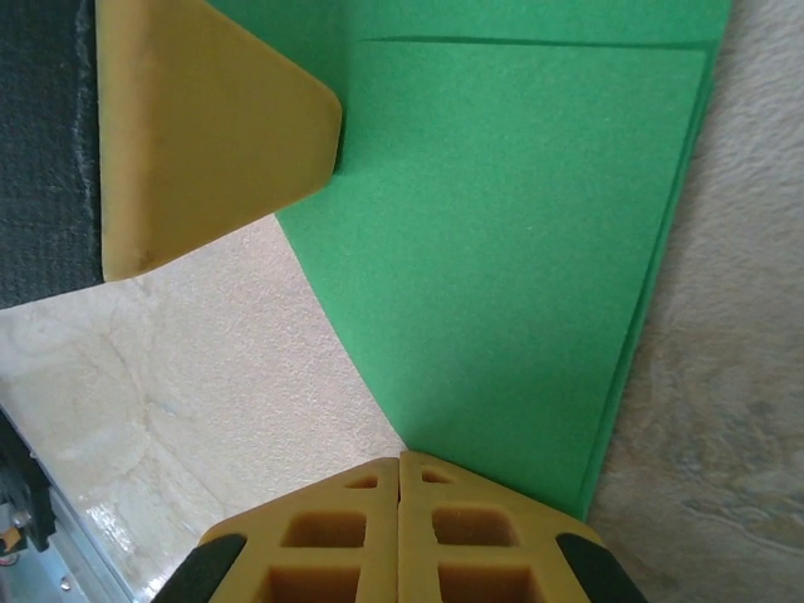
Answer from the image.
Question: The layered paper @ (528, 228): left or right of the hand?
Answer: right

Question: In the gripper's own coordinates, how far up or down is the layered paper @ (528, 228) from its approach axis?
Answer: 2.0 in up

